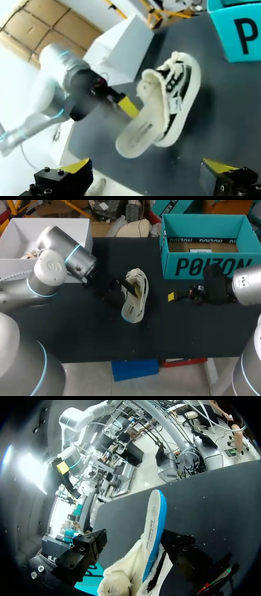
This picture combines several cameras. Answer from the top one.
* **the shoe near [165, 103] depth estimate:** 29.0 centimetres
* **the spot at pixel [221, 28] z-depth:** 24.0 centimetres
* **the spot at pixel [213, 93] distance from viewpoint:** 30.4 centimetres
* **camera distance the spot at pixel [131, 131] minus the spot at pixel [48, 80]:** -8.7 centimetres
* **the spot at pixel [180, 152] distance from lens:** 29.2 centimetres
